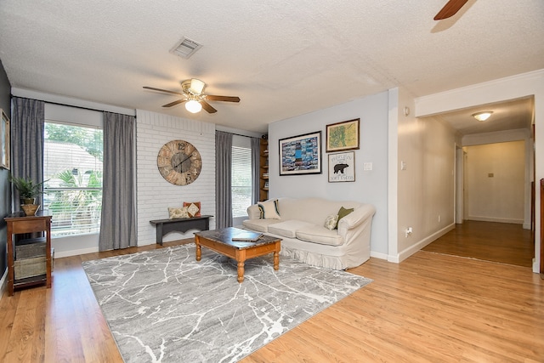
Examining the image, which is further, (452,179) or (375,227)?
(452,179)

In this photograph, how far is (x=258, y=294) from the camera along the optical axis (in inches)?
102

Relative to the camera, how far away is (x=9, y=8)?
197cm

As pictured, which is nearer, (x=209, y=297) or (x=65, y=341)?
(x=65, y=341)

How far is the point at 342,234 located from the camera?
334cm

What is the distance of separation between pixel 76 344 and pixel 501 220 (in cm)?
971

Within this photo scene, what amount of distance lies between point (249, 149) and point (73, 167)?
371 cm

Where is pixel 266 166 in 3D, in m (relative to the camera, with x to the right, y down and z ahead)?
(-0.15, -0.41, 6.75)

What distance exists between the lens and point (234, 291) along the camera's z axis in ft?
8.78

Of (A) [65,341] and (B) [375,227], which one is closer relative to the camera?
(A) [65,341]

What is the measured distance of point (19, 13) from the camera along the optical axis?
2041 millimetres

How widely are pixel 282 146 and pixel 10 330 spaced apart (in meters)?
4.60

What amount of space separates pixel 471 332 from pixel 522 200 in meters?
7.31

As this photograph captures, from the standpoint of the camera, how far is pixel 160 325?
204 centimetres

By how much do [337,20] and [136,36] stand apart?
1831mm

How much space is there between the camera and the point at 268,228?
4.24 meters

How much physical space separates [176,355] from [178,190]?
3.95m

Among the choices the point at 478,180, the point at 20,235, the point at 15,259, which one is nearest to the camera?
the point at 15,259

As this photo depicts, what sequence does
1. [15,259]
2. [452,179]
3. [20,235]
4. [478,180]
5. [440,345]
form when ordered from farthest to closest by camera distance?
[478,180] → [452,179] → [20,235] → [15,259] → [440,345]

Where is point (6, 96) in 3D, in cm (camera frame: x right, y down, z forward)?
(-346, -111, 328)

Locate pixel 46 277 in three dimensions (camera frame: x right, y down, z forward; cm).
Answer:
(-255, 109, 285)

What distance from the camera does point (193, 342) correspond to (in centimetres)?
182

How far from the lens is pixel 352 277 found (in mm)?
3076
